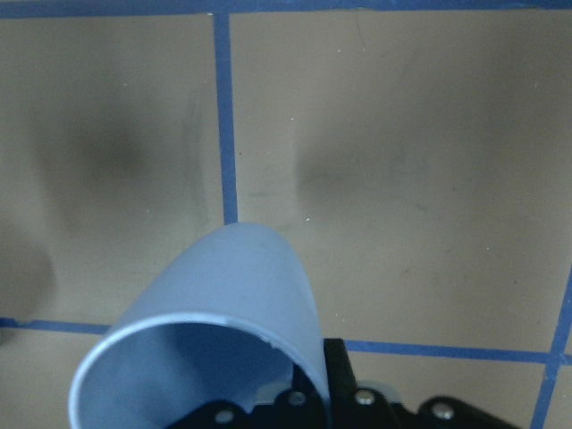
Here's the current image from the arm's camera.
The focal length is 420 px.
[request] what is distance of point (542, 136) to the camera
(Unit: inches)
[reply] 9.9 inches
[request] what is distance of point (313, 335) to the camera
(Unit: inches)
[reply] 5.4 inches
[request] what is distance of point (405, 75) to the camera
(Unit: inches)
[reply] 9.8 inches
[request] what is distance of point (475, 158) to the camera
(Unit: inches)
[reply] 10.3 inches
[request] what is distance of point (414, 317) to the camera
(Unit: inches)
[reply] 11.9 inches
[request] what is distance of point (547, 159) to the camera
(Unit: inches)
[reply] 10.1 inches
